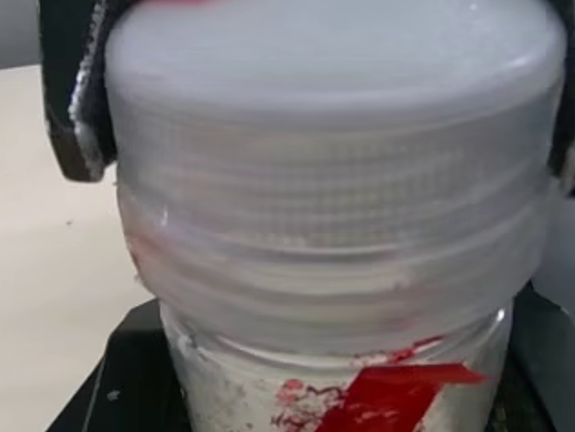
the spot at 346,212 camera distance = 5.1 centimeters.
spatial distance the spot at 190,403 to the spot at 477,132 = 3.6 centimeters.
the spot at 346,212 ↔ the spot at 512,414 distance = 2.9 centimeters.
